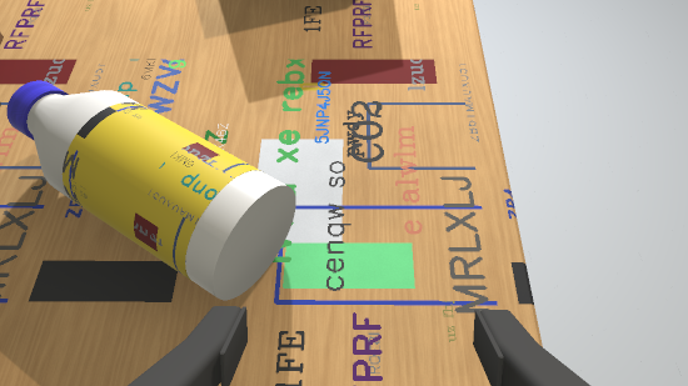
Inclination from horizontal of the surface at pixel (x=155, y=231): 57°
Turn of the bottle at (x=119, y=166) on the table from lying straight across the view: 33°
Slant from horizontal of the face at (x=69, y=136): 25°
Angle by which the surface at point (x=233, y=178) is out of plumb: 70°
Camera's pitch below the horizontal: 57°
